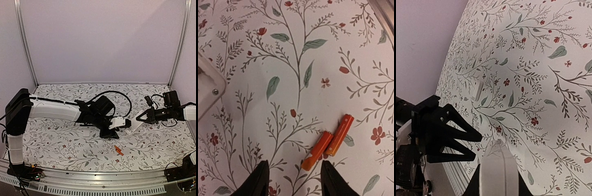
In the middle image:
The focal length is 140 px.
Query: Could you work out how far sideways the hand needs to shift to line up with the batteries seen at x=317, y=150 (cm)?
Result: Right 2.1 cm
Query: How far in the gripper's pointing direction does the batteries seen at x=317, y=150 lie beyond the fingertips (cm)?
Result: Approx. 2.8 cm
